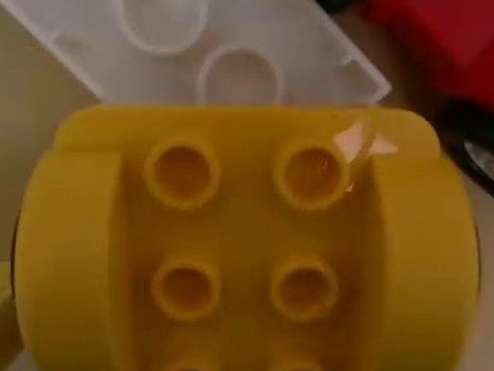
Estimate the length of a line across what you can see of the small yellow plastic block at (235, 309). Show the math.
Physical size: about 5.9 cm
Edges: (17, 309), (473, 309)
Apparent size = 473 - 17 = 456 px
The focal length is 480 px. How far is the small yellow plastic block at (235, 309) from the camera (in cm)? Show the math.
Distance = focal length * physical size / apparent size = 480 * 5.9 / 456 = 6.2 cm
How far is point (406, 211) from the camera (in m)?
0.060
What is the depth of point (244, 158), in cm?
6.4
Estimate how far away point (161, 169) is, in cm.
6.3
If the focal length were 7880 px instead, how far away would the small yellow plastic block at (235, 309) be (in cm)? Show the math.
Distance = focal length * physical size / apparent size = 7880 * 5.9 / 456 = 102.0 cm
